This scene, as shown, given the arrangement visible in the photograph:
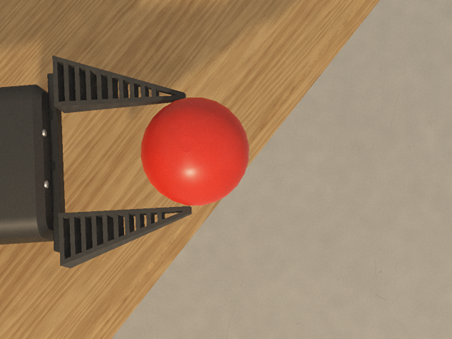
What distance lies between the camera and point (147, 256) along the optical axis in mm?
1160

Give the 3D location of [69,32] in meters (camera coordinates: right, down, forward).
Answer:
(-0.125, -0.110, 1.258)

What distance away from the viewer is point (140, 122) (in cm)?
121.4

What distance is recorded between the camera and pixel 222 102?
47.90 inches

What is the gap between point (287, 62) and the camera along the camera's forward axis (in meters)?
1.230

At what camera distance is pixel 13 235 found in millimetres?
1027

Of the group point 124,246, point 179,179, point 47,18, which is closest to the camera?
point 179,179

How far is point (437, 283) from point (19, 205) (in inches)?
40.01

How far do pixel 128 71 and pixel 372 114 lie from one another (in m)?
0.877

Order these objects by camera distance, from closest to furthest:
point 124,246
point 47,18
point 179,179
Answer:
point 179,179 → point 124,246 → point 47,18

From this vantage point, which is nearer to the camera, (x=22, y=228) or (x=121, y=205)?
(x=22, y=228)

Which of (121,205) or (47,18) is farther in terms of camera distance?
(47,18)

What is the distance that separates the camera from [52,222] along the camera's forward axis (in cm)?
104.1

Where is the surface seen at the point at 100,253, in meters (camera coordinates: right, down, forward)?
(-0.083, 0.056, 1.047)

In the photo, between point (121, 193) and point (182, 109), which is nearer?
point (182, 109)

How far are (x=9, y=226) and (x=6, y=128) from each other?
64mm

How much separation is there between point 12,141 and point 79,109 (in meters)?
0.056

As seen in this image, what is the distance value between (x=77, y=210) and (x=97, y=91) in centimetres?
14.7

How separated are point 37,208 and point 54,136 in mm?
55

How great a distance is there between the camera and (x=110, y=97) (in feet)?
3.420

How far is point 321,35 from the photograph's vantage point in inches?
48.78

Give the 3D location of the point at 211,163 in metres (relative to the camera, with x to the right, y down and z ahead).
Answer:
(-0.009, -0.004, 1.003)

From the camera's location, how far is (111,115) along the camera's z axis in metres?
1.219
